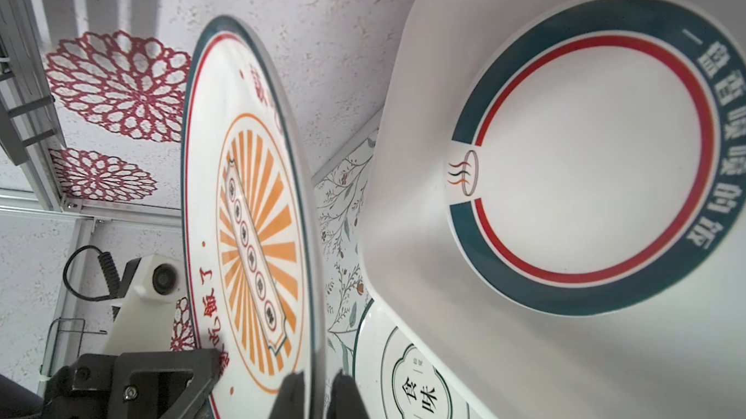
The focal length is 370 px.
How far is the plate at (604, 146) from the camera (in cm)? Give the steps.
Real span: about 17.3 cm
Edges: (537, 21), (666, 287)
Apparent span = sqrt((666 - 537)^2 + (287 - 21)^2) = 296 px
Depth = focal length * real span / apparent span = 370 * 17.3 / 296 = 21.6 cm
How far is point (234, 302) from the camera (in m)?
0.182
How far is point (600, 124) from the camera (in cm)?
21.9
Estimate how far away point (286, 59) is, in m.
0.427
